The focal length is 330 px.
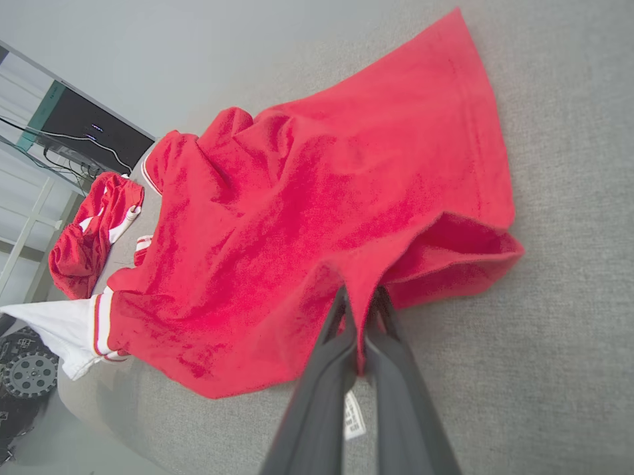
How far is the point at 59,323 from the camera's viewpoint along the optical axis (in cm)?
26.1

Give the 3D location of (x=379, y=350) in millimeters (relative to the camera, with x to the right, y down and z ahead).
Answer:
(14, 25, 71)

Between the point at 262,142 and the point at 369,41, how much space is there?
14.4 cm

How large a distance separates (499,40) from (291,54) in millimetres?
263

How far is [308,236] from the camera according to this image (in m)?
0.210

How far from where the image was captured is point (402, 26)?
0.870 feet

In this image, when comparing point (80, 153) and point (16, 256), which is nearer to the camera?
point (80, 153)

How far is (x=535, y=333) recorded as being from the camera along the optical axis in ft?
0.385

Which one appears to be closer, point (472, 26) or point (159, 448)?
point (472, 26)

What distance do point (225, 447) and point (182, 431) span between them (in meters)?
0.050

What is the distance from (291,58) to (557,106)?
31.9cm

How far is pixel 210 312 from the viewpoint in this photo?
24.8cm

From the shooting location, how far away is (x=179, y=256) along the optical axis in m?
0.301

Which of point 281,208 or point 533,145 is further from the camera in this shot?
point 281,208

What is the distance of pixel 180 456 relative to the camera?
230mm

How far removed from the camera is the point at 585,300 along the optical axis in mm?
110

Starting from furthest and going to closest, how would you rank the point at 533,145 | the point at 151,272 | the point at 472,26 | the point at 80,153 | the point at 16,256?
the point at 16,256 > the point at 80,153 > the point at 151,272 > the point at 472,26 > the point at 533,145

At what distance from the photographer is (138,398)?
28.9 cm

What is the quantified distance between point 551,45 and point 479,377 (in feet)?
0.591

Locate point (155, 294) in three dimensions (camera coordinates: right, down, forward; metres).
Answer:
(-0.137, 0.049, 0.297)

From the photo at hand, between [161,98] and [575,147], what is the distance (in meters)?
1.010

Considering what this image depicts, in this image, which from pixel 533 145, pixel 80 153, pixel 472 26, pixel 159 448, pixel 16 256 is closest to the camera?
pixel 533 145

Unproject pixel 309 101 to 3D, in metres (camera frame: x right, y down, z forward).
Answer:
(-0.005, -0.109, 0.264)
